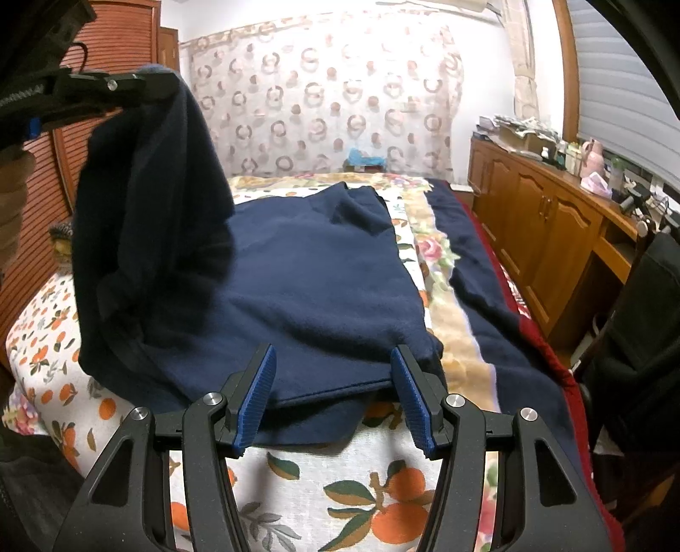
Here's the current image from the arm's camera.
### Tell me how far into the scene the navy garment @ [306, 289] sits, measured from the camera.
The camera sees the navy garment @ [306, 289] at a depth of 19.1 cm.

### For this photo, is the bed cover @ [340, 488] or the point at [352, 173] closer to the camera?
Measured from the camera, the closer of the bed cover @ [340, 488] and the point at [352, 173] is the bed cover @ [340, 488].

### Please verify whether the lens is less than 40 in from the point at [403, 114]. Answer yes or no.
No.

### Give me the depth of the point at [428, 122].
Looking through the camera, the point at [428, 122] is about 167.7 cm away.

